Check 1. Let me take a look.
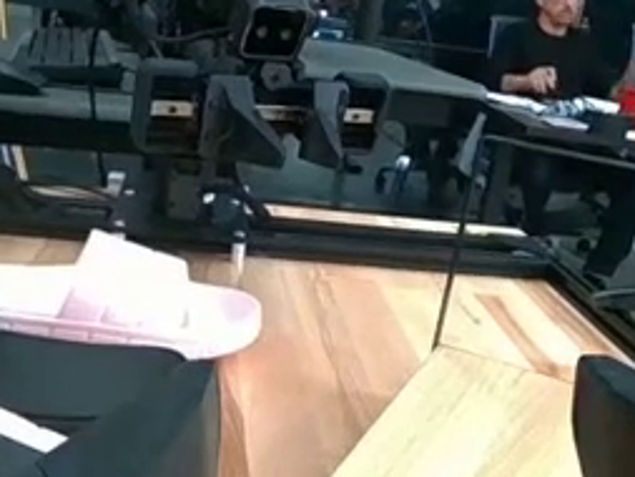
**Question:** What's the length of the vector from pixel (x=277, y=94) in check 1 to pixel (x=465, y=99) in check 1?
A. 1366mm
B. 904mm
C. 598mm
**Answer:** C.

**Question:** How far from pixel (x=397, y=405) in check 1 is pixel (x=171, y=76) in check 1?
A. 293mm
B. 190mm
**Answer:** A.

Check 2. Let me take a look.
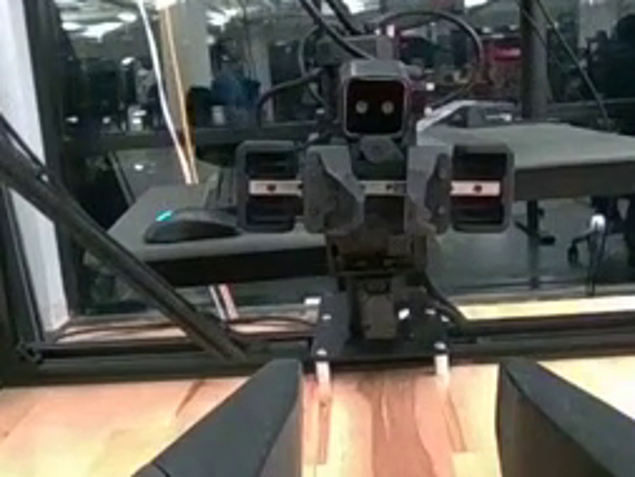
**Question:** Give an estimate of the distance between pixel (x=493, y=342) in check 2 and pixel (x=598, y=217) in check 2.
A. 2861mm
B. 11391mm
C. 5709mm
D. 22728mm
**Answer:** A.

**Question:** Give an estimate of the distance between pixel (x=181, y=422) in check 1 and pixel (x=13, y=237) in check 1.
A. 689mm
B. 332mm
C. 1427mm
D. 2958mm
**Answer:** A.

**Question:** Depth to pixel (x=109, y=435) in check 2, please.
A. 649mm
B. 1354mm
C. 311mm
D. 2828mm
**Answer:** A.

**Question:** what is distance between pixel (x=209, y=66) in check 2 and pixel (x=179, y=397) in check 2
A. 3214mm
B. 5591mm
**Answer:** A.

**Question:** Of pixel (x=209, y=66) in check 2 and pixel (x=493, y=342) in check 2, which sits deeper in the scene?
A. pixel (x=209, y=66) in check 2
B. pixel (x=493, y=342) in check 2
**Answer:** A.

